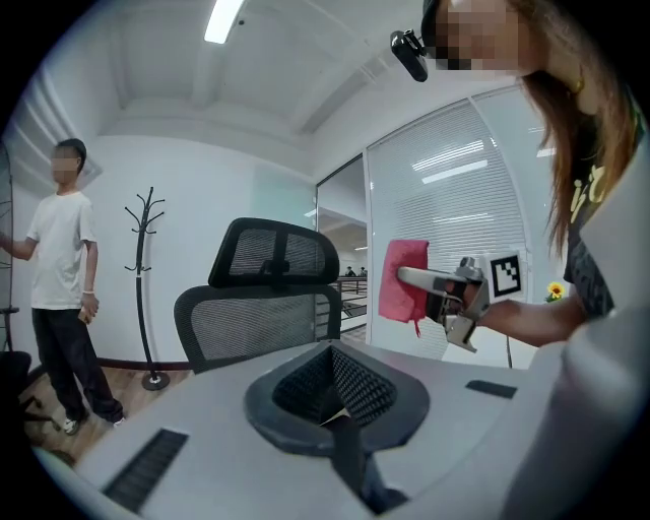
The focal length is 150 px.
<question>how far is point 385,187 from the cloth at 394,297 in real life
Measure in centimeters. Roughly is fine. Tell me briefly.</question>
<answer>The distance of the cloth at 394,297 from point 385,187 is about 129 cm.</answer>
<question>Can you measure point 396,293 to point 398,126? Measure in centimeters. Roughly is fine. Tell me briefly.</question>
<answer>The distance from point 396,293 to point 398,126 is 160 cm.</answer>
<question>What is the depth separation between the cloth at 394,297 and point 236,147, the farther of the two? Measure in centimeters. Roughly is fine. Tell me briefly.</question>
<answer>The additional distance from the camera to point 236,147, beyond the cloth at 394,297, is 125 cm.</answer>
